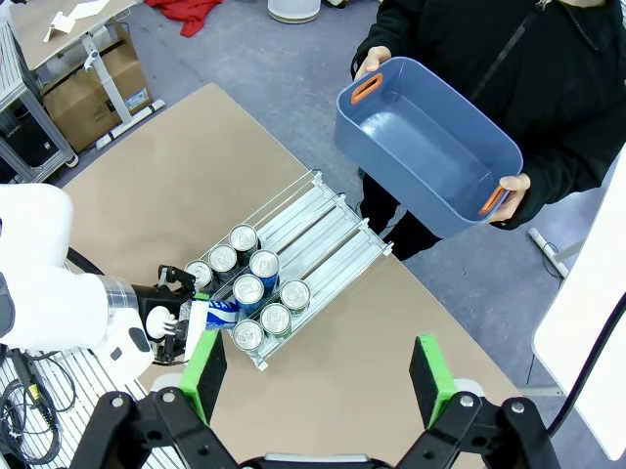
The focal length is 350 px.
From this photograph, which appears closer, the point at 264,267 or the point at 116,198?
the point at 264,267

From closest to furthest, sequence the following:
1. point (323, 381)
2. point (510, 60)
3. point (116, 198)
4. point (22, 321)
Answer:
1. point (22, 321)
2. point (510, 60)
3. point (323, 381)
4. point (116, 198)

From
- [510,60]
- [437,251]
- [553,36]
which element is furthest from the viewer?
[437,251]

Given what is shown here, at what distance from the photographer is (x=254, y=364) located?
670 mm

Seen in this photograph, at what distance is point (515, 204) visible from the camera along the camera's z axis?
49.4 centimetres

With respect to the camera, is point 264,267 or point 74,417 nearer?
point 264,267

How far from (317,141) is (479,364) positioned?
153.7 centimetres

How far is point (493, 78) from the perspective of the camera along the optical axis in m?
0.513

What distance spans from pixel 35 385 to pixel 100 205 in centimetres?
52.1

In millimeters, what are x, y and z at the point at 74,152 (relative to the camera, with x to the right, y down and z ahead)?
(-1356, -525, 1658)

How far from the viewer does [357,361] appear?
0.685m

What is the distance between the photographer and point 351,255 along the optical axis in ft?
2.481

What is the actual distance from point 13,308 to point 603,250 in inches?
52.42

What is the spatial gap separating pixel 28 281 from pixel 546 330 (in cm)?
100.9

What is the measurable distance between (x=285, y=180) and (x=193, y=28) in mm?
2108

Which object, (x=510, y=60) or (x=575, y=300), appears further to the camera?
(x=575, y=300)

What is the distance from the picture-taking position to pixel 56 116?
4.735 ft

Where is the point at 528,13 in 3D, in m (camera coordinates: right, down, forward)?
(0.352, -0.374, 0.400)

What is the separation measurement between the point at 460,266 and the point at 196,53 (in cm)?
214.8

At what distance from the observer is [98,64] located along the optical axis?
4.209ft

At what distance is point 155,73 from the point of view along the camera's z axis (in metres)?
2.000

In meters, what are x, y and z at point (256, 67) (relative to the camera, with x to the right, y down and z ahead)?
(-0.347, -1.131, 2.049)

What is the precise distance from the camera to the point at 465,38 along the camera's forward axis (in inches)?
20.09
